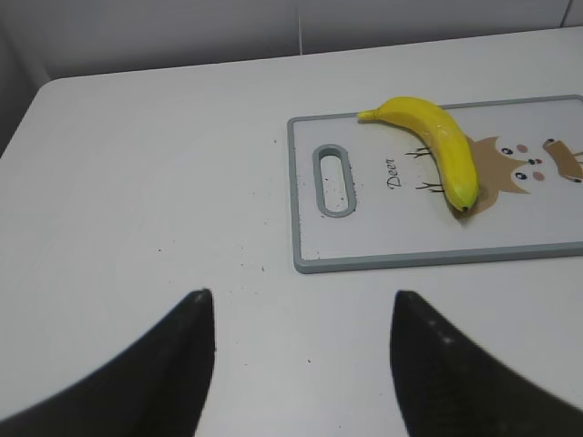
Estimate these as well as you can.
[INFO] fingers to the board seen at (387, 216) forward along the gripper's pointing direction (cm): 31
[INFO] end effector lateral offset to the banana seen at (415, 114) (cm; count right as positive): 13
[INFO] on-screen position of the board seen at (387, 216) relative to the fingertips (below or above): above
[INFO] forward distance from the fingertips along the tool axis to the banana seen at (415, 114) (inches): 16
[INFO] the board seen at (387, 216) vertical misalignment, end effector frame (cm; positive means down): 9
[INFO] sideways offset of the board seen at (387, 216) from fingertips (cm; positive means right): 9
